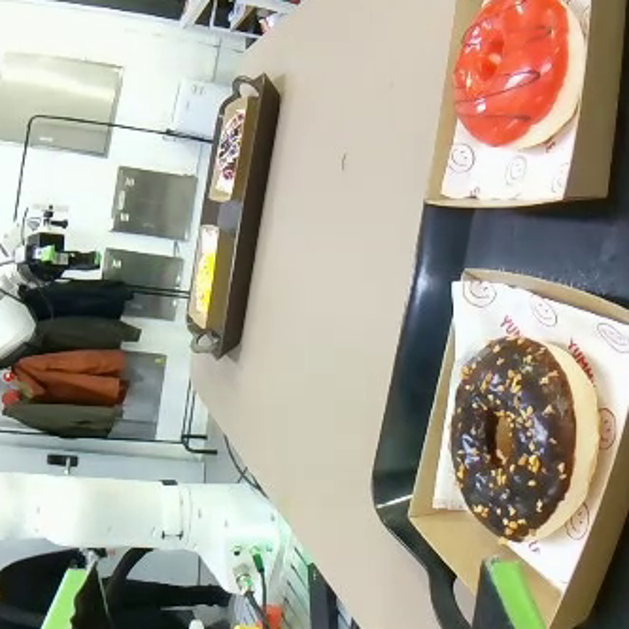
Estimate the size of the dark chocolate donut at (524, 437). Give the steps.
Physical span: about 9.2 cm
Edge pixels: (507, 539), (518, 337)
Span in pixels = sqrt((518 - 507)^2 + (539 - 337)^2) = 202 px
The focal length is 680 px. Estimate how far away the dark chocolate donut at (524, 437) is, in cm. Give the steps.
Distance = focal length * physical span / span in pixels = 680 * 9.2 / 202 = 31.0 cm
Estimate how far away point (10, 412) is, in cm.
400.0
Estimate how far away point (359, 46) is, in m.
0.602
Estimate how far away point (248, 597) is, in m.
1.042
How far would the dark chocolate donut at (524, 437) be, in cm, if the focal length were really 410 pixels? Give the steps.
Distance = focal length * physical span / span in pixels = 410 * 9.2 / 202 = 18.7 cm
